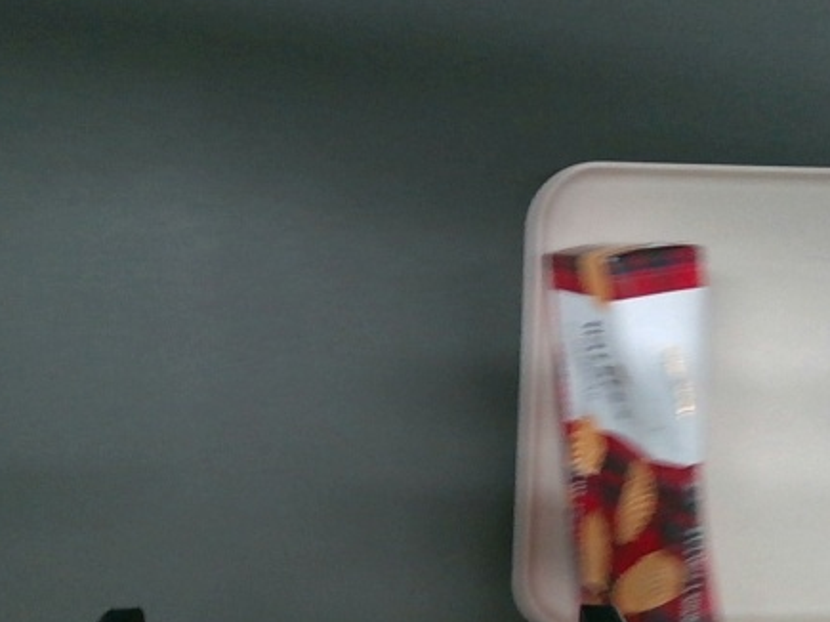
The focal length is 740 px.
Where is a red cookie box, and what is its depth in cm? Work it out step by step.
Location: (636, 462)
Opposite edges: (567, 477), (699, 469)
Size in pixels = sqrt((699 - 567)^2 + (477 - 469)^2) = 132 px
Real size ≈ 6.3 cm
Distance from the camera = focal length * real size / size in pixels = 740 * 6.3 / 132 = 35.3 cm
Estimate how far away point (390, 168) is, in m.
0.393
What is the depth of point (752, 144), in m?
0.399
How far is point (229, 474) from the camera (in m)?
0.411
